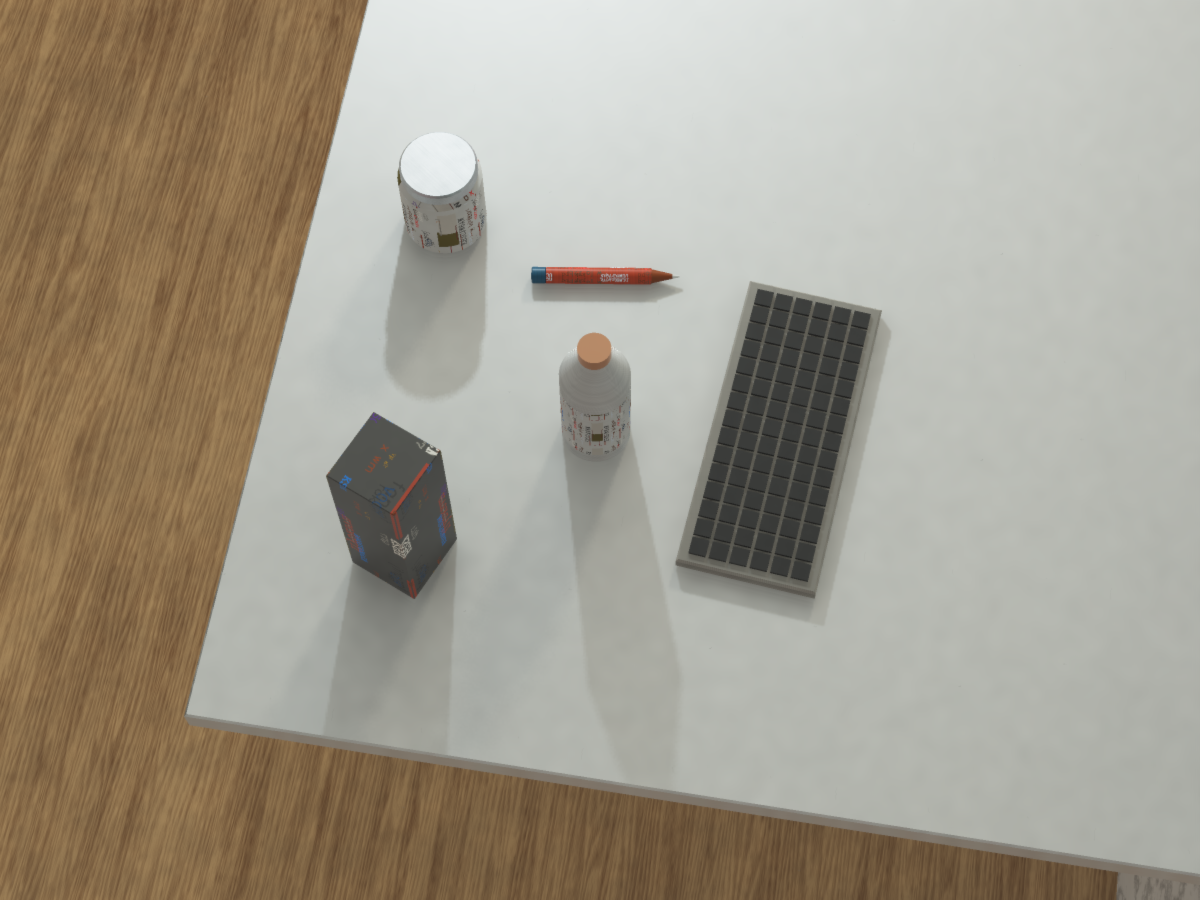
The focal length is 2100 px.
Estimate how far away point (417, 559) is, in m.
1.849
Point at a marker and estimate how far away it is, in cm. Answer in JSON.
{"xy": [598, 275], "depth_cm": 202.7}
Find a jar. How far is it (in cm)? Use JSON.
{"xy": [442, 192], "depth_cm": 196.4}
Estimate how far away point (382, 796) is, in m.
2.694
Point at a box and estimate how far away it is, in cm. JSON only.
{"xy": [393, 504], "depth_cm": 173.1}
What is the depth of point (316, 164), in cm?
309.4
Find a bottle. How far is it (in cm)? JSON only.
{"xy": [595, 399], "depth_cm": 185.0}
